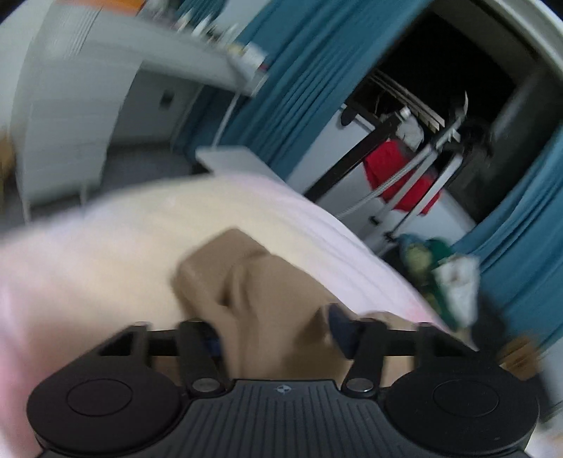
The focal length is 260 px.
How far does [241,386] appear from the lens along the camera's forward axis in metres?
0.061

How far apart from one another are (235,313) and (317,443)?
9.5 centimetres

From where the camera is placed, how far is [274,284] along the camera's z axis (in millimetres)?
149

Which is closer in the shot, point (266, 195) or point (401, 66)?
point (266, 195)

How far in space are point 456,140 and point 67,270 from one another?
107.9cm

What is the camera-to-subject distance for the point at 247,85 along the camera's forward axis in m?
1.202

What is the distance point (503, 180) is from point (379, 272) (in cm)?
159.8

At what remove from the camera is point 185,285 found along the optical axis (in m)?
0.142

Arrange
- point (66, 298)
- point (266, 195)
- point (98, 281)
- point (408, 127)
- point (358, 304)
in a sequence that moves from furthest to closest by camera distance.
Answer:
point (408, 127) → point (266, 195) → point (358, 304) → point (98, 281) → point (66, 298)

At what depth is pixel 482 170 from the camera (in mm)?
1244

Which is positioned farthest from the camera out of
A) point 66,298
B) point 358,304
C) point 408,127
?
point 408,127

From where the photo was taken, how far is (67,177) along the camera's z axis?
695 mm

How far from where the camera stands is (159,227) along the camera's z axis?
19.6 centimetres

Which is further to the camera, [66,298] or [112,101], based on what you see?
[112,101]

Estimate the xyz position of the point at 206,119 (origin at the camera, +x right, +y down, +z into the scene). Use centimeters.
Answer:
(-49.3, -80.3, 149.6)

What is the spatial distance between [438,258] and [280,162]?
1.019 m

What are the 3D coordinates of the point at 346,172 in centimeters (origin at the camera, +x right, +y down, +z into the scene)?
(18.5, -21.3, 73.7)

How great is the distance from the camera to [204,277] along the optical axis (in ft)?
0.475

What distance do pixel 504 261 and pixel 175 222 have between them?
173.6cm

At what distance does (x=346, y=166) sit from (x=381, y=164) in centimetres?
38.7

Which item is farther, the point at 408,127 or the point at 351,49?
the point at 408,127

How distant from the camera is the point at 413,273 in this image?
1132 mm

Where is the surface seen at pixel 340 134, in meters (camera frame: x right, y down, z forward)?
(0.339, -0.655, 1.425)
